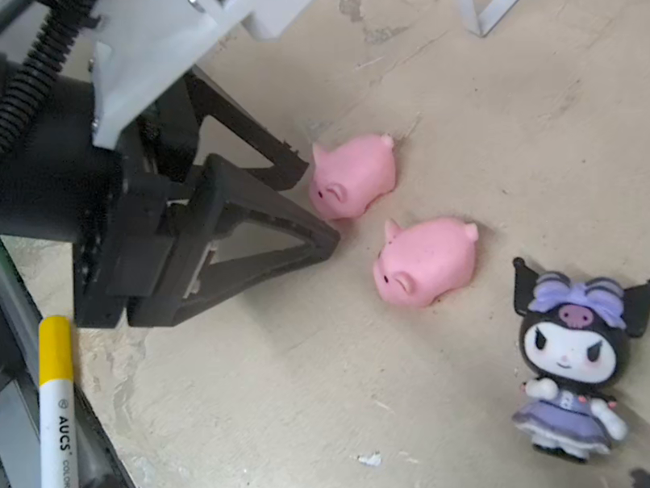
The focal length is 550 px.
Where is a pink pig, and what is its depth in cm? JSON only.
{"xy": [425, 262], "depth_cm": 22.4}
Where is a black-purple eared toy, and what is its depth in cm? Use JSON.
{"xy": [581, 323], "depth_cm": 18.6}
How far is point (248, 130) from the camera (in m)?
0.254
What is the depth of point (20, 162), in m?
0.173
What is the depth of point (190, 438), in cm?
24.7
